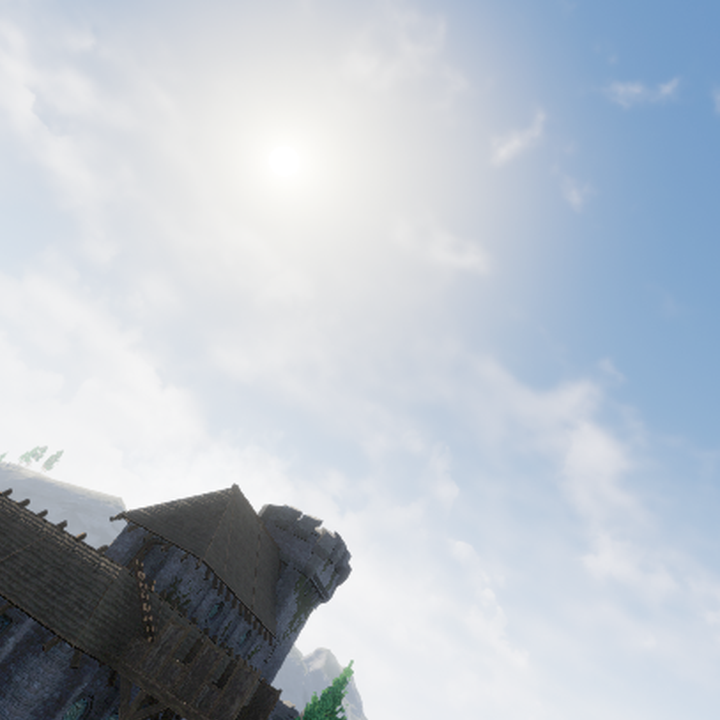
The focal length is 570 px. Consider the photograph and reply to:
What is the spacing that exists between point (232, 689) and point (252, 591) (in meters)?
19.2

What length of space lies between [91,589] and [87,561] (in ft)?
6.18

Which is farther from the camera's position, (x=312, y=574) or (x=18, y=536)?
(x=312, y=574)

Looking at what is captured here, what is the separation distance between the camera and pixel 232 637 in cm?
4402

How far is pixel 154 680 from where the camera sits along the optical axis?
27.0 meters

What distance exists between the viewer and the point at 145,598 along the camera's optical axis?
31012 millimetres

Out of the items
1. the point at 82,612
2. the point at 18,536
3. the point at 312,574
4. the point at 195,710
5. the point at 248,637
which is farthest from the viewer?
the point at 312,574

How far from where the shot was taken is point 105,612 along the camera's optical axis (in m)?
28.6

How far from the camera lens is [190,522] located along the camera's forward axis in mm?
40232

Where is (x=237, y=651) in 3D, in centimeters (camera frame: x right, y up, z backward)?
(-813, -2085, -4569)

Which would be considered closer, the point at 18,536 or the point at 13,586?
the point at 13,586

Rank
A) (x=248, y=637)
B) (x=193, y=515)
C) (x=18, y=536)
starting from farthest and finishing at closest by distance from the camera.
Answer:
(x=248, y=637)
(x=193, y=515)
(x=18, y=536)

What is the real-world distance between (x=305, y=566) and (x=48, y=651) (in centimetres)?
2620

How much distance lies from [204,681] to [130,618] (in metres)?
6.05

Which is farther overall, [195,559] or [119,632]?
[195,559]

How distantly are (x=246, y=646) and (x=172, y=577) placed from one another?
41.8 ft

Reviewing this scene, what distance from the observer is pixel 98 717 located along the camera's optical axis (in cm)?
2959

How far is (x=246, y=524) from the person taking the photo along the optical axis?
45437mm

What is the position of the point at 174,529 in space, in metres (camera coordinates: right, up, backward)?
(-11.16, -10.52, -39.51)

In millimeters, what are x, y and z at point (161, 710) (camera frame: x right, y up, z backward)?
(-7579, -13990, -26335)

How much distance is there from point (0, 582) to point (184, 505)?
1349cm

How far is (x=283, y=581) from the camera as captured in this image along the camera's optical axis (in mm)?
51075

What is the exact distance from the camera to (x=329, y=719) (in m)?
50.2
